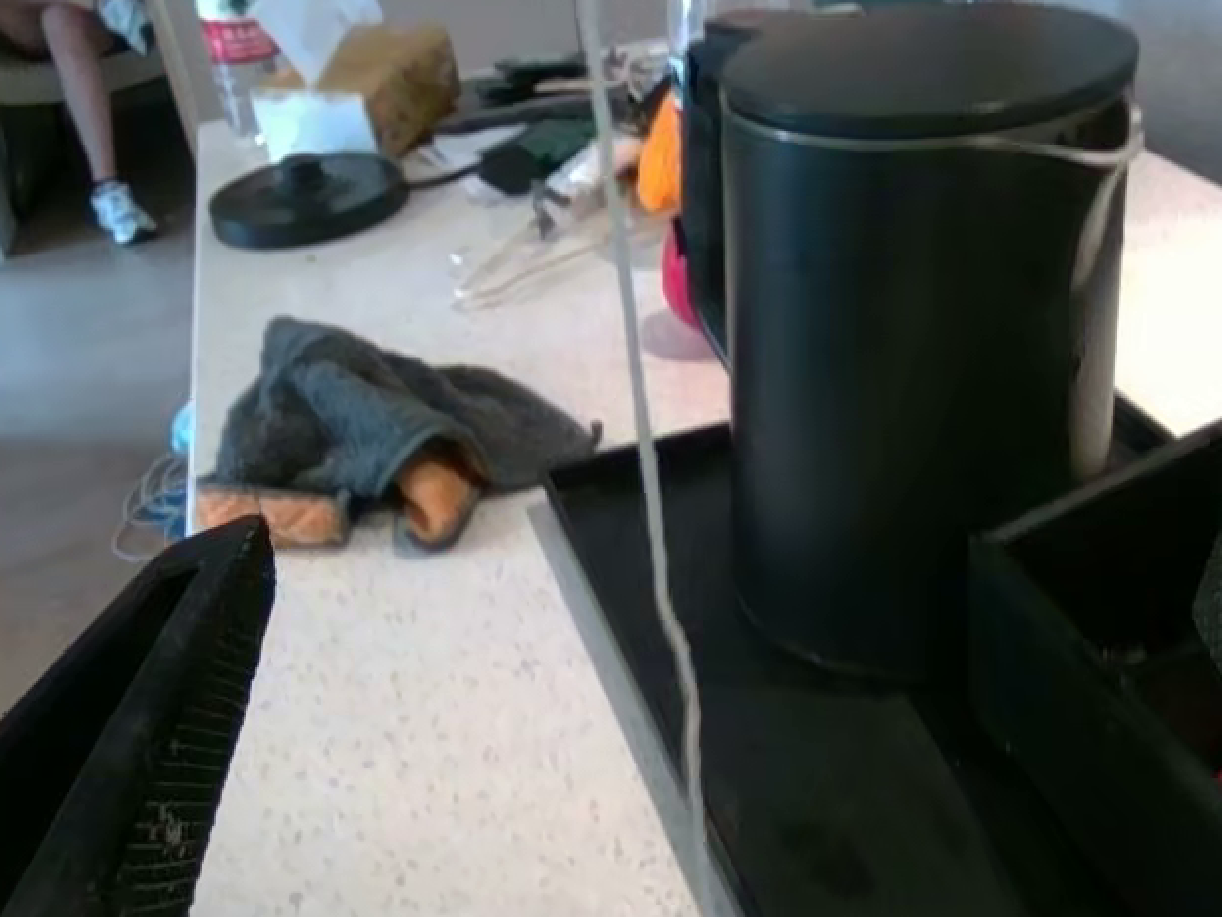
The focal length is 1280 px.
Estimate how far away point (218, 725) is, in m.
0.106
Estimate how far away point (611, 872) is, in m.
0.388
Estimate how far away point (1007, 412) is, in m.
0.380
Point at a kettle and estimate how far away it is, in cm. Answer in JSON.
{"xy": [925, 125], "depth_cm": 32.8}
